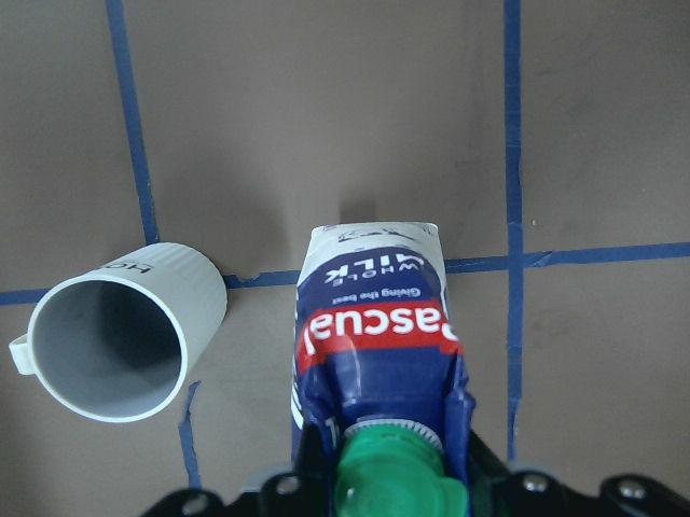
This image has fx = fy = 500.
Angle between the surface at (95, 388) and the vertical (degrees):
1
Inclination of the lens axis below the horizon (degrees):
76
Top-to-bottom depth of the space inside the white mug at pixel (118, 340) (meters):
0.10
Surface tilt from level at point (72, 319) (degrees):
89
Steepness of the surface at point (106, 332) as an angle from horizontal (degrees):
90
